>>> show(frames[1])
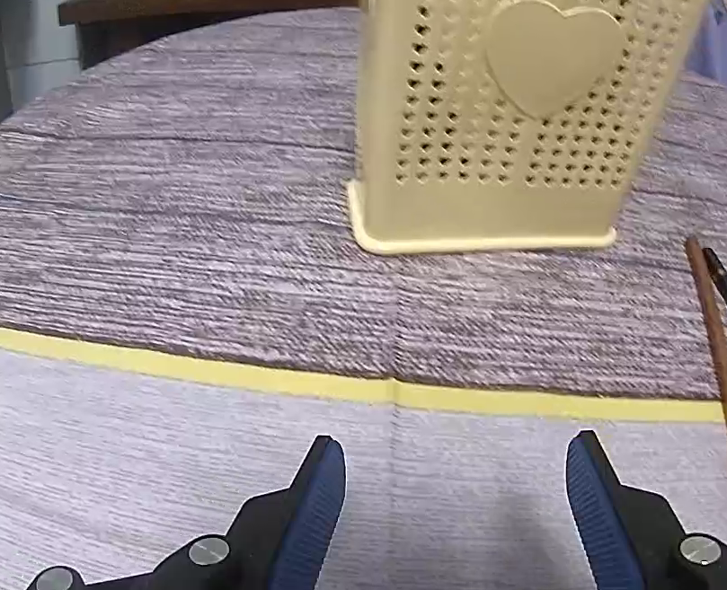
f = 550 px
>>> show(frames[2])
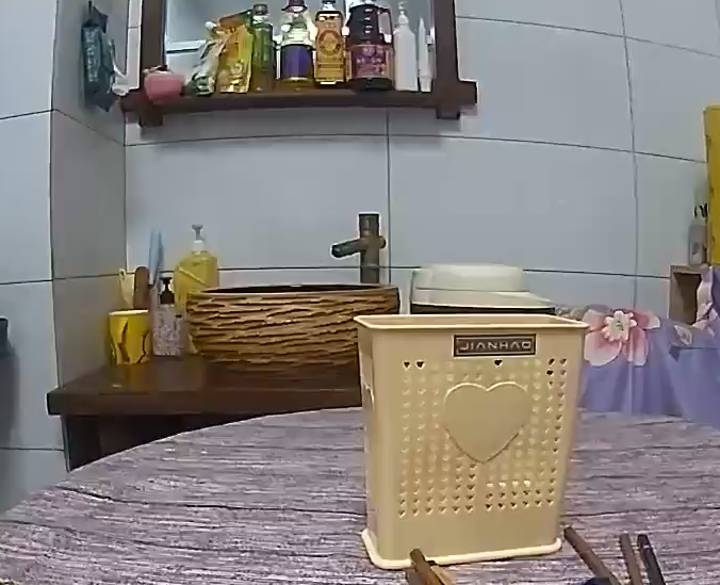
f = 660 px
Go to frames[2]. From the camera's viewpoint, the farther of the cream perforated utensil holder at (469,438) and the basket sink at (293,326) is the basket sink.
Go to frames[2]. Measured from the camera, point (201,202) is 142.9 centimetres away.
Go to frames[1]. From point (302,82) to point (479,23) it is 24.0 centimetres.
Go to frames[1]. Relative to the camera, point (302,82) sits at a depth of 39.0 centimetres.
